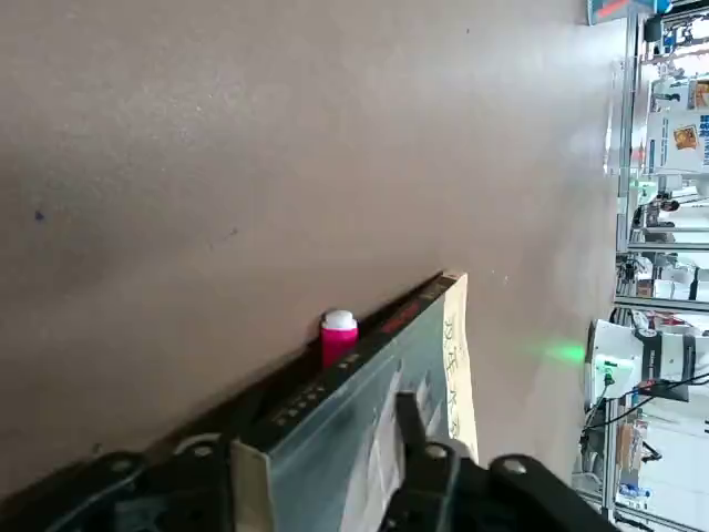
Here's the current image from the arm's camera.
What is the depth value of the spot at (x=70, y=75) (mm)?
102 millimetres
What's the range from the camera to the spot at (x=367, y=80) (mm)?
204 millimetres
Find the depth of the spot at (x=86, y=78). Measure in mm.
105 millimetres
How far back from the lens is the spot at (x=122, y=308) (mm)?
115 millimetres
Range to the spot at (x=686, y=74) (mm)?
1200 millimetres
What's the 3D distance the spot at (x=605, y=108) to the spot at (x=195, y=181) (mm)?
1180 millimetres
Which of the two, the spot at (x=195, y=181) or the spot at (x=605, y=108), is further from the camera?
the spot at (x=605, y=108)
